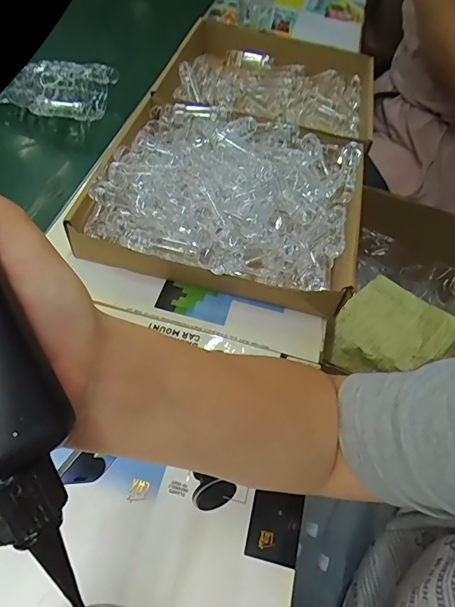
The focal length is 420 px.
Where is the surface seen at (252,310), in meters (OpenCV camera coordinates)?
(0.027, 0.008, 0.455)

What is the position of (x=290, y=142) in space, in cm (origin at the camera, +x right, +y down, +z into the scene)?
(8.1, -20.8, 54.5)

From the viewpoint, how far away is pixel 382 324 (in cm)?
66.9

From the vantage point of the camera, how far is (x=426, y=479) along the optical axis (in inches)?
9.86

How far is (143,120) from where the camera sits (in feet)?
1.89

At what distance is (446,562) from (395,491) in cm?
4.8

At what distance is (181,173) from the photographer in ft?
1.56

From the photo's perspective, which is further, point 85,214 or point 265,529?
point 85,214

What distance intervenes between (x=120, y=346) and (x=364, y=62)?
0.79 meters

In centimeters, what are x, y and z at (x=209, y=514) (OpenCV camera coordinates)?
(-1.4, 16.7, 33.3)

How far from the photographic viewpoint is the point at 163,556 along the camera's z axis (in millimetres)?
316

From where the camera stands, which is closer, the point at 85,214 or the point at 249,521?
the point at 249,521

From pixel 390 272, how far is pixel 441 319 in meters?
0.26

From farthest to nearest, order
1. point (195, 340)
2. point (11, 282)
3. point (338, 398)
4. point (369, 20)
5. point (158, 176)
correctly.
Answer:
point (369, 20)
point (158, 176)
point (195, 340)
point (338, 398)
point (11, 282)

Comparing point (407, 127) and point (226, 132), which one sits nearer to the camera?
point (226, 132)

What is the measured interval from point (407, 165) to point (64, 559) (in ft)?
2.88

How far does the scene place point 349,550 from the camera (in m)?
0.44

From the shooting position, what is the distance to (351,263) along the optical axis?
16.88 inches

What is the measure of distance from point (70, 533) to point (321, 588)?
0.924 feet

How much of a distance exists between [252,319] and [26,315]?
321 millimetres

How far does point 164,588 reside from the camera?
306 mm

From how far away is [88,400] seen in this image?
162mm

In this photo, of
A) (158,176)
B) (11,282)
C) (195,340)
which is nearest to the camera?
(11,282)
